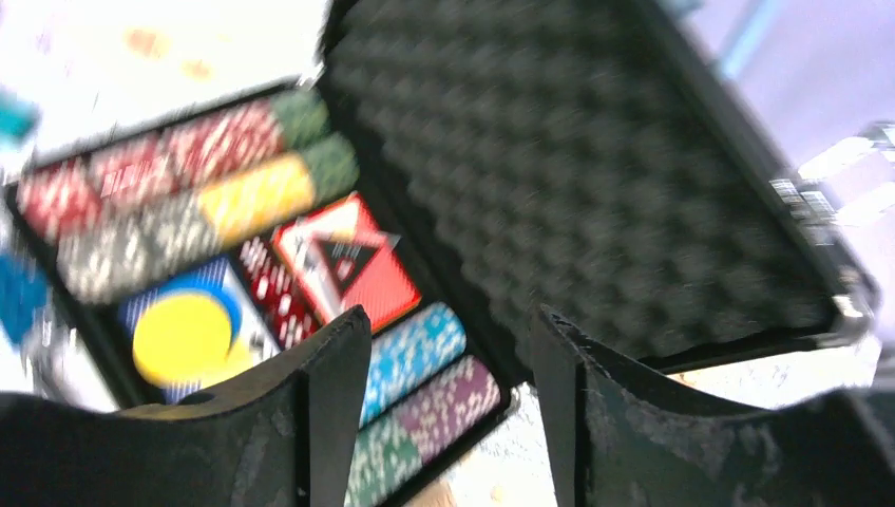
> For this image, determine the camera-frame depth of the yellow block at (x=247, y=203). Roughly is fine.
11 inches
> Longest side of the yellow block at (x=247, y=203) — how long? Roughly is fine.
3 inches
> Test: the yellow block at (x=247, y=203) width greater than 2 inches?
No
